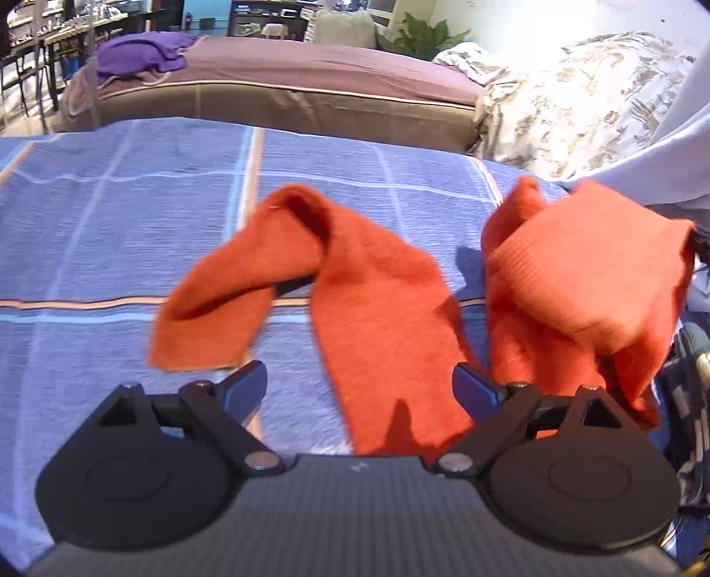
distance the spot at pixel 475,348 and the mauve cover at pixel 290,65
approximately 0.769 m
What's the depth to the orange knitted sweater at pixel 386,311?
approximately 0.229 m
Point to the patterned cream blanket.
590,98
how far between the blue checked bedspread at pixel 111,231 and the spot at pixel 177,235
approximately 0.065 m
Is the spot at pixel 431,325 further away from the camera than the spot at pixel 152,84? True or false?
false
